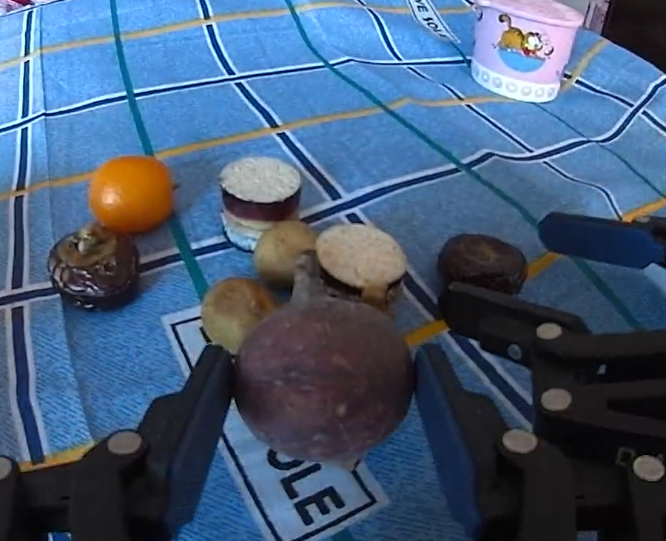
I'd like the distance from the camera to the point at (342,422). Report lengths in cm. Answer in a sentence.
Relative to the camera, the point at (342,422) sits at a depth of 10.2 cm.
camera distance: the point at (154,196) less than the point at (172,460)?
no
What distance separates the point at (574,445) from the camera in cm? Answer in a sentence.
The depth at the point at (574,445) is 8.7 cm.
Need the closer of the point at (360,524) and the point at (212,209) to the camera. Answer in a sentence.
In the comparison between the point at (360,524) and the point at (212,209), the closer to the camera is the point at (360,524).
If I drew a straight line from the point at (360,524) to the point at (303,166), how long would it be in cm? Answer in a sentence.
The distance of the point at (360,524) from the point at (303,166) is about 17.7 cm.
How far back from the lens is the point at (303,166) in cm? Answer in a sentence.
Relative to the camera, the point at (303,166) sits at a depth of 23.6 cm.
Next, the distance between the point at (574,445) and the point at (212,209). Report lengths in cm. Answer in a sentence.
The actual distance between the point at (574,445) and the point at (212,209) is close to 17.8 cm.
